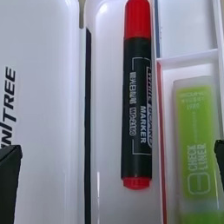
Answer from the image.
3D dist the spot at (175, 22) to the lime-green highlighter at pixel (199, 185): 4.2 inches.
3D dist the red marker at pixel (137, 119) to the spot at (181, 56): 1.8 inches.
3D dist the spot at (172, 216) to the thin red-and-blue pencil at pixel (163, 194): 0.5 inches.
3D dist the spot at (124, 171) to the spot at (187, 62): 3.0 inches.
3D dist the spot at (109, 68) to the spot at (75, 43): 1.1 inches.
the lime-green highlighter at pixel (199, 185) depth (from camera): 7.3 inches.
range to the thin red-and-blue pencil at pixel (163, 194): 7.6 inches.
